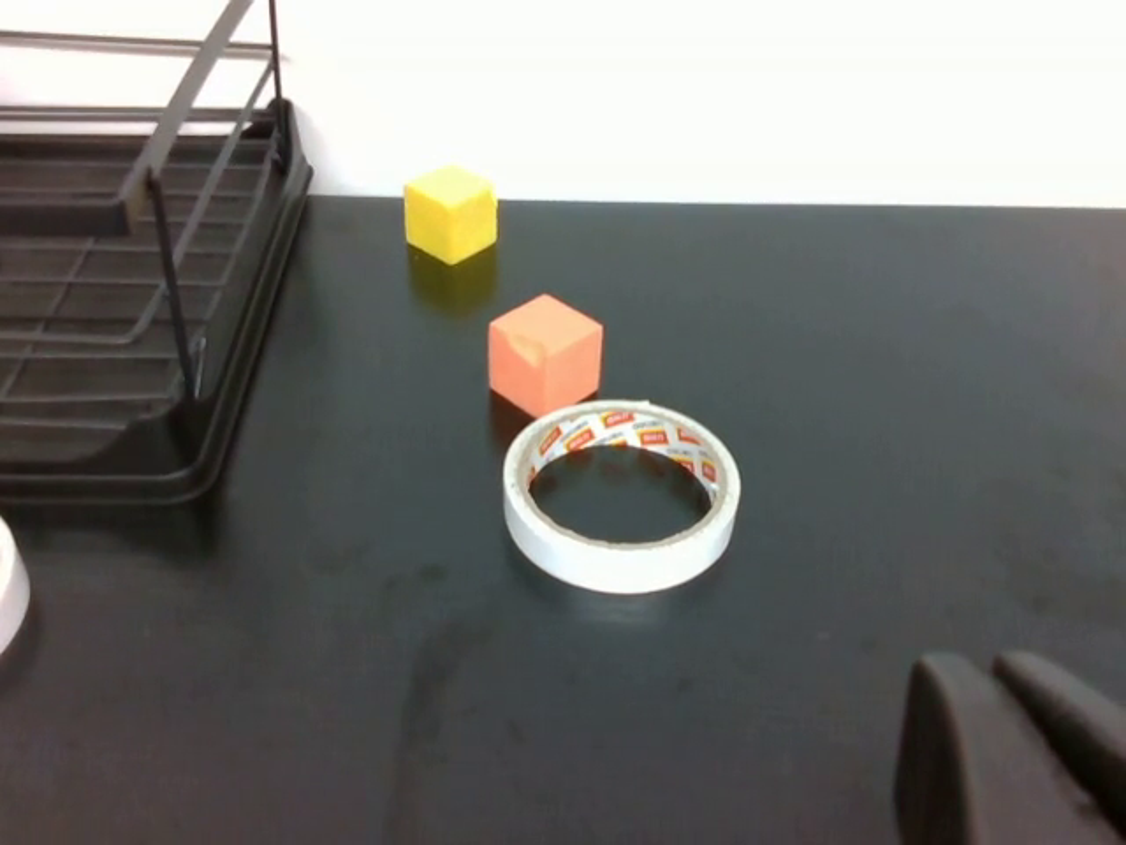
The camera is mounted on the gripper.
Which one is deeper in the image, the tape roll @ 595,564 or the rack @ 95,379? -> rack
